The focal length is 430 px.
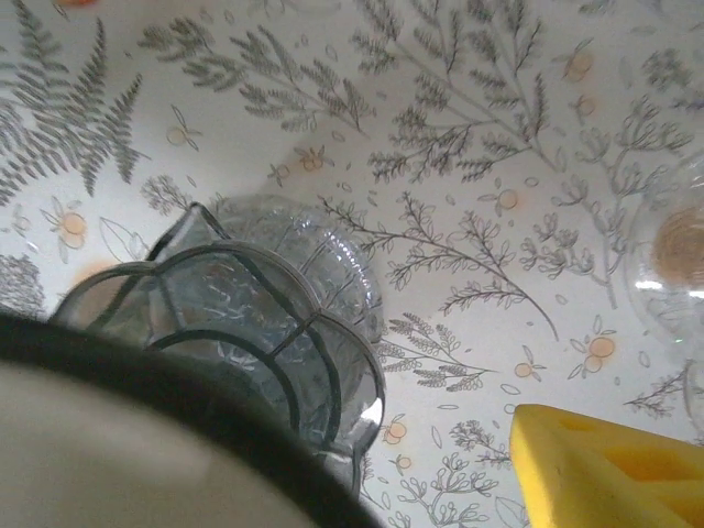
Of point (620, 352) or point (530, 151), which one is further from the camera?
point (620, 352)

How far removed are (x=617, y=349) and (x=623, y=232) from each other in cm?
6.2

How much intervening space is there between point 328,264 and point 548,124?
0.124m

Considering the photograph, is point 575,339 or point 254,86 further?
point 575,339

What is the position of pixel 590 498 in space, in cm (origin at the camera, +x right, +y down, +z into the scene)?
(3.6, 3.6, 6.5)

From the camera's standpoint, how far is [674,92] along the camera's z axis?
199mm

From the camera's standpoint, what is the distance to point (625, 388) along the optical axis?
227 millimetres

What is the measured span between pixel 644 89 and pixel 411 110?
0.357 feet

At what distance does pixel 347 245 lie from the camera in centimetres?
21.1

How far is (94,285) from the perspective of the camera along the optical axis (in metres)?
0.113

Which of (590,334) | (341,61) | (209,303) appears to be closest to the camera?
(209,303)

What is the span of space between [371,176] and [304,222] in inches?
1.54

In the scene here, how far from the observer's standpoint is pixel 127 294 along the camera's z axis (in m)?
0.115

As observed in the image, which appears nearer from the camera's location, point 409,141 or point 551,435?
point 551,435

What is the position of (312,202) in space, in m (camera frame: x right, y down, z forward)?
(-0.020, -0.029, 0.207)

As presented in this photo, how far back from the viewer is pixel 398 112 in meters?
0.199

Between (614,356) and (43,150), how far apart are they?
303 millimetres

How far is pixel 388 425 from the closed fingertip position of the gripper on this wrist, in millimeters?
147

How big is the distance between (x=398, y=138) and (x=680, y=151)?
13.6 centimetres

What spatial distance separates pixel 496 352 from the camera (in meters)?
0.223

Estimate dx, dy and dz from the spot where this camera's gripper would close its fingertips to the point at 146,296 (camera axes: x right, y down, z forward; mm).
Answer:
(-57, -27, 21)

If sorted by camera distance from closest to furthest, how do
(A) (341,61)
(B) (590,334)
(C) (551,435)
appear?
1. (C) (551,435)
2. (A) (341,61)
3. (B) (590,334)

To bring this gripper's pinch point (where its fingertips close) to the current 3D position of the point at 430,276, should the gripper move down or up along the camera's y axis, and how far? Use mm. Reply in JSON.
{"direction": "up", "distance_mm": 29}

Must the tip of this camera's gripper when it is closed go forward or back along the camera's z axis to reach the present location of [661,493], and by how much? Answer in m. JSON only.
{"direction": "back", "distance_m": 0.035}

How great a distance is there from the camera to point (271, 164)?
0.203 metres

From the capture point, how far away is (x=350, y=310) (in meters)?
0.217

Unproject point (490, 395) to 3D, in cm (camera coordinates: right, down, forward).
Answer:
(7.2, 7.0, 22.7)
